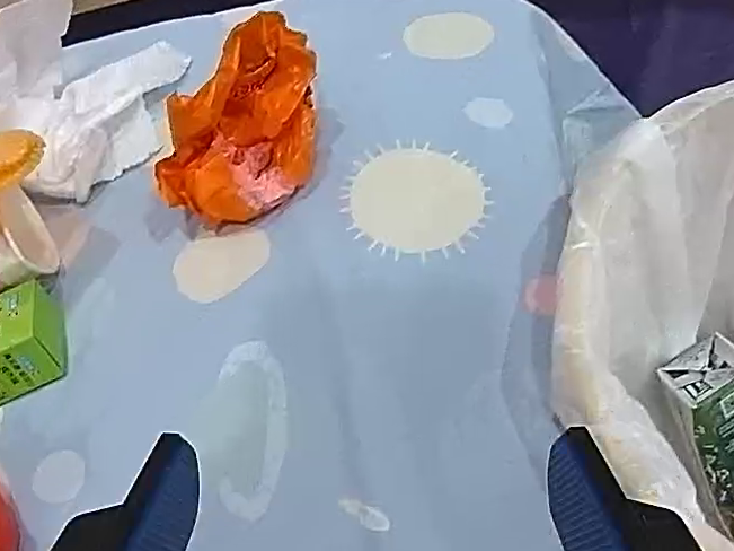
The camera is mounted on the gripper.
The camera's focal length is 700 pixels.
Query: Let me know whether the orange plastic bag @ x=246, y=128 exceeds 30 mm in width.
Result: Yes
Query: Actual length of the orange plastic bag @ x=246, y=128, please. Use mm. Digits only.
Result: 93
